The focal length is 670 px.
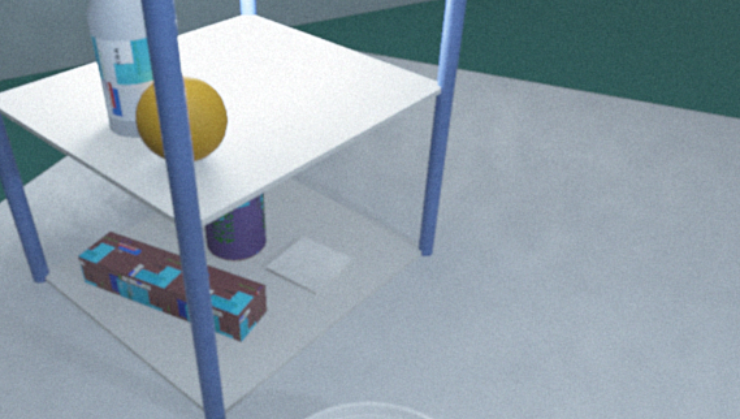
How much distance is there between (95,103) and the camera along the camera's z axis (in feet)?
1.908

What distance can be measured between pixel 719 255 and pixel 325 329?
0.477 meters

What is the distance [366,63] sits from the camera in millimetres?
681

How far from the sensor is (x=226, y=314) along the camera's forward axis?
0.616m

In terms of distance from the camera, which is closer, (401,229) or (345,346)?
(345,346)

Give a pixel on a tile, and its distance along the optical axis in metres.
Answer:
(308, 264), 0.721 metres

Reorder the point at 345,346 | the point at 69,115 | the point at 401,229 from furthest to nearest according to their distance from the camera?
the point at 401,229 > the point at 345,346 > the point at 69,115

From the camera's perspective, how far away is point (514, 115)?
1058 mm

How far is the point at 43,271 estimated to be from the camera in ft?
2.253

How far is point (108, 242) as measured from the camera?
0.685m

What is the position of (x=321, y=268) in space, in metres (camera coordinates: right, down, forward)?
(-0.052, 0.064, 0.717)

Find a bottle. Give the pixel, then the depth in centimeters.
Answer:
(118, 38), 48.9 centimeters

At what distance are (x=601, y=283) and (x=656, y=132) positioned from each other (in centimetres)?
40.4

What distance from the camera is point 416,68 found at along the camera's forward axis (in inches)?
46.84

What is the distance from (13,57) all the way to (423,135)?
7.259ft

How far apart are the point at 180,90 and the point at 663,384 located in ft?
1.663

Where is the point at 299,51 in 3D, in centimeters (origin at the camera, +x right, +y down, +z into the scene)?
(-7.3, -16.5, 69.7)

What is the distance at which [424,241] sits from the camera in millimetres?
747

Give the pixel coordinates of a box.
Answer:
(164, 285)
